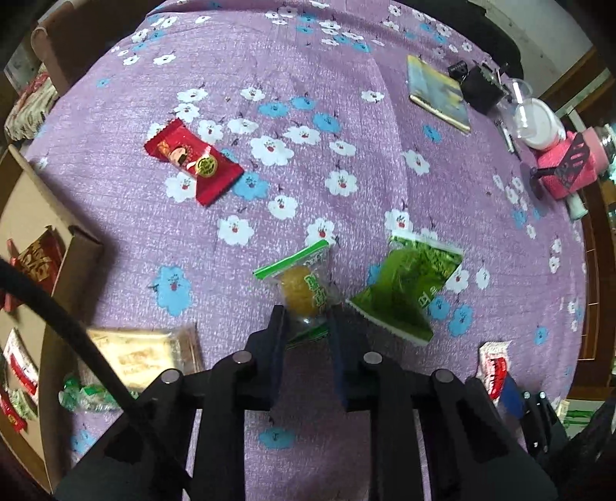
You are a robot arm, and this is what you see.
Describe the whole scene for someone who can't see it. A black gripper reaches over a table covered with a purple cloth printed with white and blue flowers. Several wrapped snacks in red, green and clear packaging lie on the cloth, and a cardboard box on the left holds more. Assorted small items, including something pink, sit near the far right edge.
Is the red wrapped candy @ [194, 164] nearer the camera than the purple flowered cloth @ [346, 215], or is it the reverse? red wrapped candy
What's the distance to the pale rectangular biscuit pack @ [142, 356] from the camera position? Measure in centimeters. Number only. 9.7
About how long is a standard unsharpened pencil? A standard unsharpened pencil is about 19 centimetres long.
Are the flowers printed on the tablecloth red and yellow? No, the flowers on the cloth are white and blue.
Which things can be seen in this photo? Wrapped snacks, a cardboard box, a flowered cloth, a black gripper, a pink item
